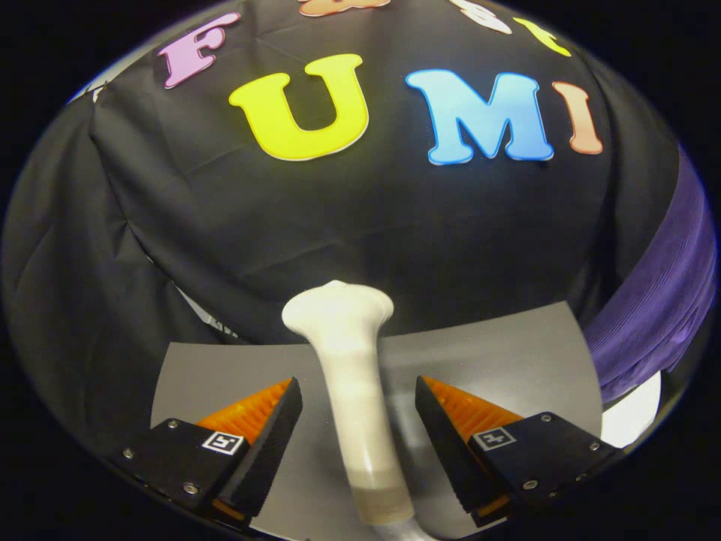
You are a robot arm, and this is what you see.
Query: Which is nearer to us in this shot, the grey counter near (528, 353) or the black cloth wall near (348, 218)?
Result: the grey counter
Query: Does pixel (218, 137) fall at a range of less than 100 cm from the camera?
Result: yes
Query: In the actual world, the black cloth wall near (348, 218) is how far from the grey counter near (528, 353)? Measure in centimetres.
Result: 54.1 cm
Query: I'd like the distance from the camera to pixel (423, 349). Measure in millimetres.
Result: 220 mm
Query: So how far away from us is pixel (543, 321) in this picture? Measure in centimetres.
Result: 21.0 cm
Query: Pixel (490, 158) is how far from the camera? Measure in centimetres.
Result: 49.9 cm
